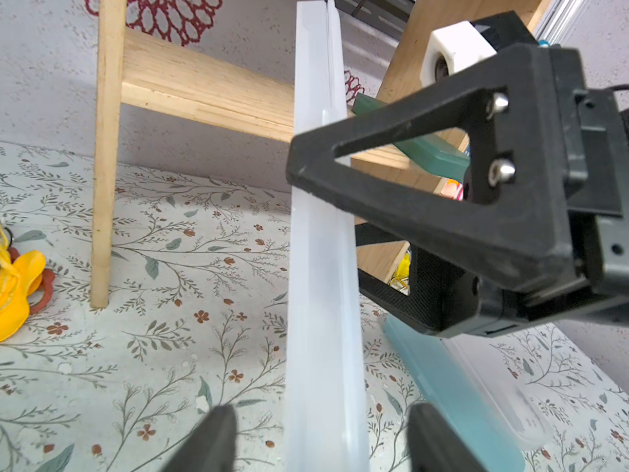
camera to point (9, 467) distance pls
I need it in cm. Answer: 22.1 centimeters
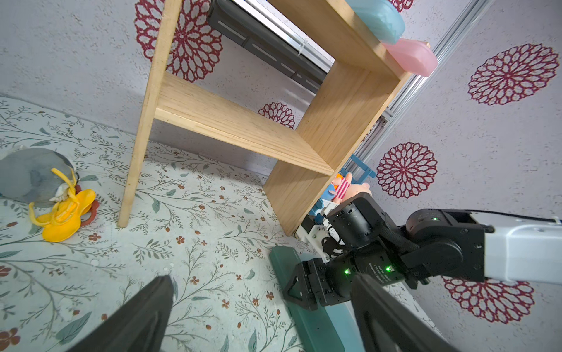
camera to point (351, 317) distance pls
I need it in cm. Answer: 41.9 centimeters
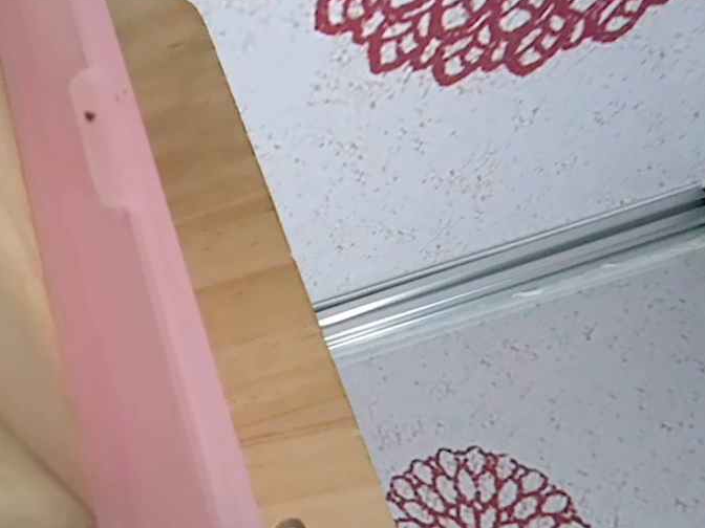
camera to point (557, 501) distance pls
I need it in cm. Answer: 64.2 centimeters
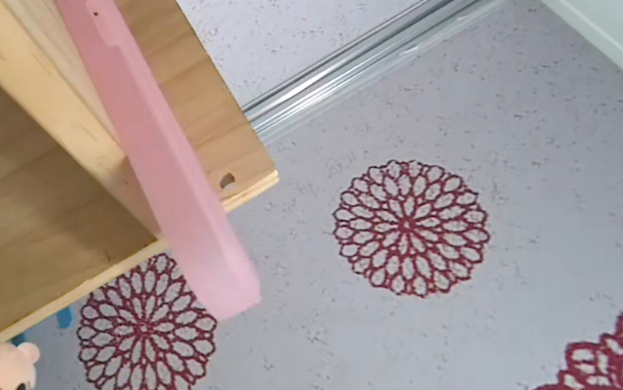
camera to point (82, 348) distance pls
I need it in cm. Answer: 71.8 centimeters
